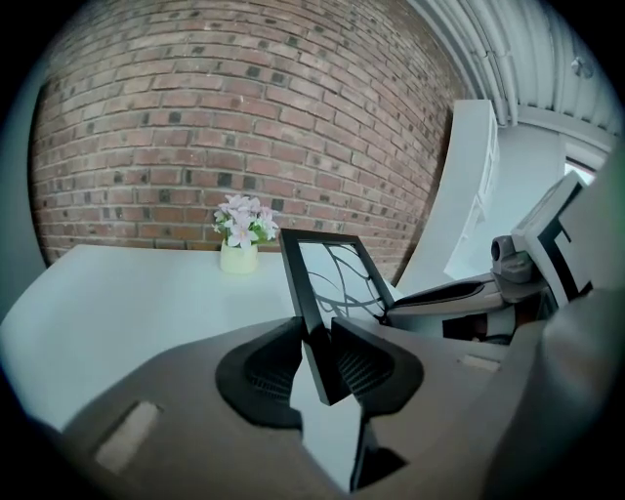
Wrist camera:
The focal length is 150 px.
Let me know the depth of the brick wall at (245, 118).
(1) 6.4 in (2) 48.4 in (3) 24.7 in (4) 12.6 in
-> (4)
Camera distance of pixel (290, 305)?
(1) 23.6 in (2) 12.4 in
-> (2)
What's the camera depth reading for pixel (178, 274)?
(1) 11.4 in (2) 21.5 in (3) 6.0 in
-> (1)
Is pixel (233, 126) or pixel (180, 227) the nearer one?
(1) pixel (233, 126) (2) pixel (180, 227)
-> (1)
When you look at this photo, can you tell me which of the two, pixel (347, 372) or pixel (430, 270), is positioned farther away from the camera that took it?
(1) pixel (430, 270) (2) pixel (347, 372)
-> (1)
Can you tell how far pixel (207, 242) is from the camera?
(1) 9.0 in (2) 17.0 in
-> (2)
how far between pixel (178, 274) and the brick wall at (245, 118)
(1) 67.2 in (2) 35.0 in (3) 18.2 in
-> (3)
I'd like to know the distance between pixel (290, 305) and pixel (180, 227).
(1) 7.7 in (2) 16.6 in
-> (2)
